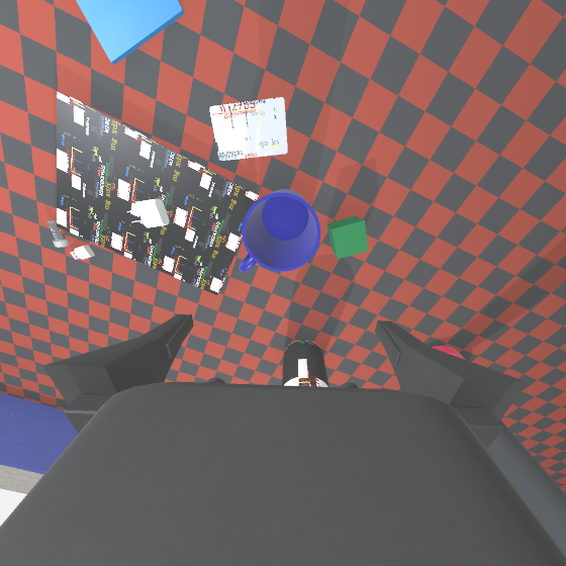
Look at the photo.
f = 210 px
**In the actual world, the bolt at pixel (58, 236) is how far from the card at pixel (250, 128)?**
About 31.3 centimetres

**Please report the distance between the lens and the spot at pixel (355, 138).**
About 24.4 centimetres

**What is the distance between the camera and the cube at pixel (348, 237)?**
About 25.5 centimetres

